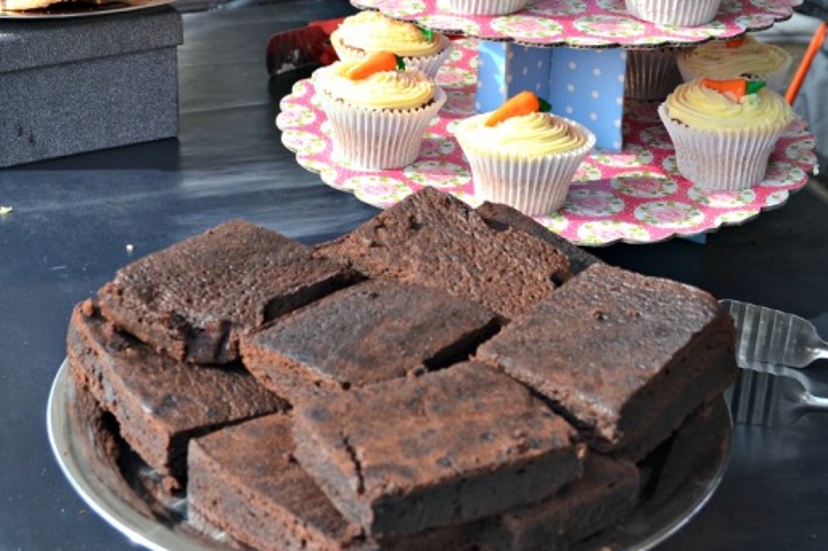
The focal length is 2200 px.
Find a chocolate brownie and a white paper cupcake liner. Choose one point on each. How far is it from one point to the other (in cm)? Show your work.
Chocolate brownie: at (433, 448), depth ≈ 85.2 cm
White paper cupcake liner: at (526, 175), depth ≈ 111.0 cm
Offset across the image ≈ 11.5 cm
Depth offset = 111.0 − 85.2 = 25.8 cm
Distance = √(offset across the image² + depth offset²) = √(11.5² + 25.8²) = 28.2 cm
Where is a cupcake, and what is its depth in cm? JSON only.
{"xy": [523, 153], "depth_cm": 110.3}
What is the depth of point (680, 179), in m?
1.162
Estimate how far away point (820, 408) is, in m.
1.011
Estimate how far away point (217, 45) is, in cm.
140.8
